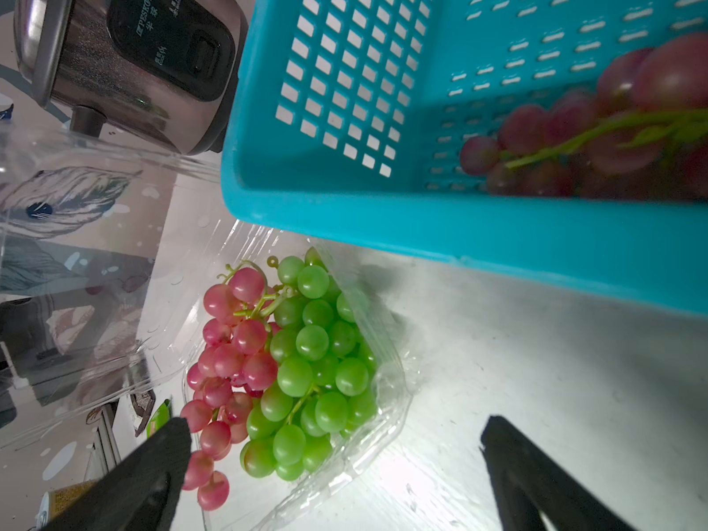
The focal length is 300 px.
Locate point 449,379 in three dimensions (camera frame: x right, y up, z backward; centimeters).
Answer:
(5.0, -5.6, -16.1)

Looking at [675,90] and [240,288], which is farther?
[240,288]

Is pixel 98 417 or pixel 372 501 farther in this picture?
pixel 98 417

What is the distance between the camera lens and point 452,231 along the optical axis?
0.061 meters

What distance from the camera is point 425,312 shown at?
175 millimetres

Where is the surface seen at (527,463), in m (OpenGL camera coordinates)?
(0.043, -0.046, -0.078)

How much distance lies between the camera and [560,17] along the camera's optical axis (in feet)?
0.502

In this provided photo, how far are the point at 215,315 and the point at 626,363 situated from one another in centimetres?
20.3

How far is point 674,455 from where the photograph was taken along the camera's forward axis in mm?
111

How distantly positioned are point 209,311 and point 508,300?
0.170m

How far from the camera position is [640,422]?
11.7cm

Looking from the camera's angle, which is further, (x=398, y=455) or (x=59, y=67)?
(x=59, y=67)

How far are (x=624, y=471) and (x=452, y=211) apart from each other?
127 mm

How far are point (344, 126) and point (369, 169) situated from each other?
0.026m

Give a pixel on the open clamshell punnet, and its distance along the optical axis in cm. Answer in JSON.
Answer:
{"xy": [397, 390], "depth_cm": 17.5}

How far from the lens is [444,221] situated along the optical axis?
6.3cm

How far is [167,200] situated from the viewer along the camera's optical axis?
1.777ft

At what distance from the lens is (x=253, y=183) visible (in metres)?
0.127
